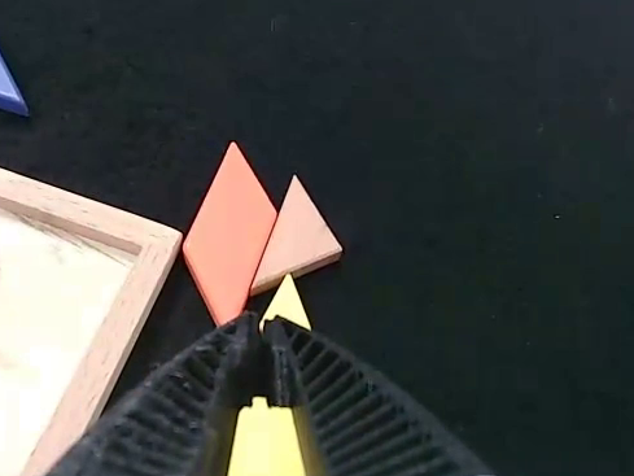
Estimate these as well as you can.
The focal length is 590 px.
1. If you measured straight from the orange wooden parallelogram at column 228, row 234 to the spot at column 129, row 78 with a ruler, what would you get? I need it in cm. Reply in plain English.
The distance of the orange wooden parallelogram at column 228, row 234 from the spot at column 129, row 78 is about 7.7 centimetres.
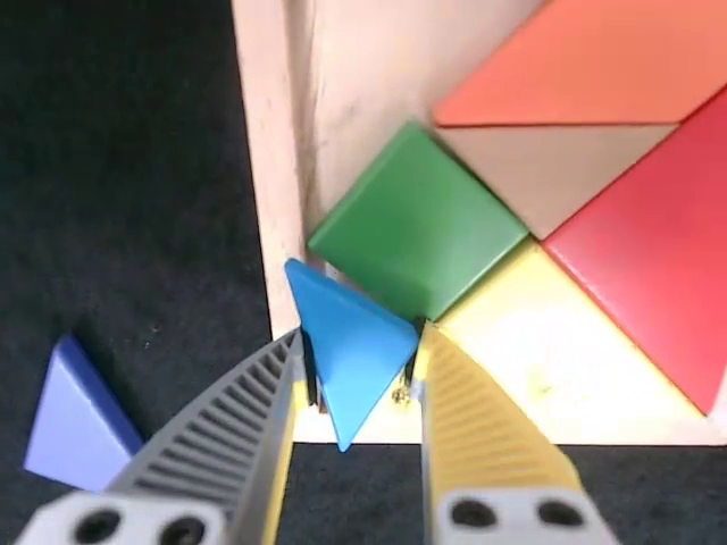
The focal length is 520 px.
2. If you measured straight from the spot at column 494, row 292 to the small blue triangle at column 347, row 329 with a ruler, what would you get? I need it in cm. Reply in plain English.
The distance of the spot at column 494, row 292 from the small blue triangle at column 347, row 329 is about 3.7 centimetres.
